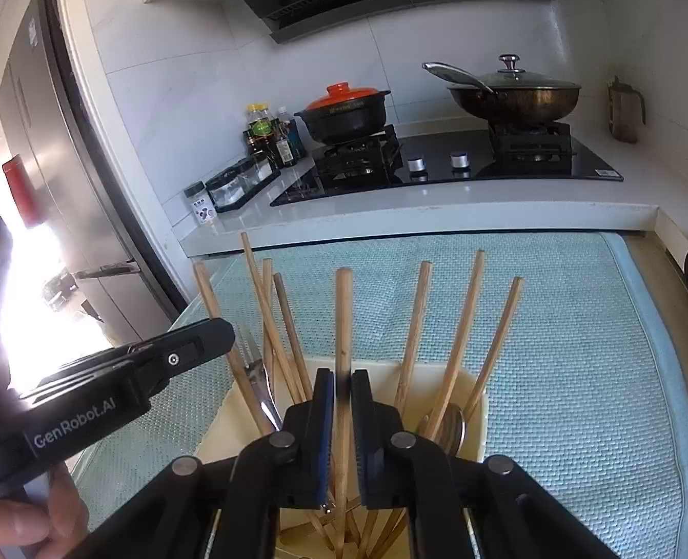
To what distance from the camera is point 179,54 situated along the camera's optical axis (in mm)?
656

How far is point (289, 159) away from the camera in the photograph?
990 mm

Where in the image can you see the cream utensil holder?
(476, 429)

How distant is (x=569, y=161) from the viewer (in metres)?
0.486

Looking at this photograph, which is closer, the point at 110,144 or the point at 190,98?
the point at 110,144

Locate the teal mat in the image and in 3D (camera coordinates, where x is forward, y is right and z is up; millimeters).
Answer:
(575,350), at (263, 248, -72)

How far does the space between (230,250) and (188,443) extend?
0.468 metres

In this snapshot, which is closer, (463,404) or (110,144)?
(463,404)

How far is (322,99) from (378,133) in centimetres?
16.6

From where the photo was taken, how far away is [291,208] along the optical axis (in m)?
0.642

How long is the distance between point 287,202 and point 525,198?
1.574 feet

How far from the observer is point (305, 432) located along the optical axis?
0.272 feet

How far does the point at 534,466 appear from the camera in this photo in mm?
192

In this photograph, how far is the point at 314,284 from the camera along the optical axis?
1.625 ft

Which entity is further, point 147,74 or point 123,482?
point 147,74

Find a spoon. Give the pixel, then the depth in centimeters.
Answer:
[450, 429], 13.4 centimeters

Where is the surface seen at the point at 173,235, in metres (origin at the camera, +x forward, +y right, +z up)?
(0.706, -0.429, 0.114)

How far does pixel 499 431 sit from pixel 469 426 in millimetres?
135

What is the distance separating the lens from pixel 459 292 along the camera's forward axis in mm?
389

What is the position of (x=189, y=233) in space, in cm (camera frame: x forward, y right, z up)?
(75.1, -40.4, 12.3)
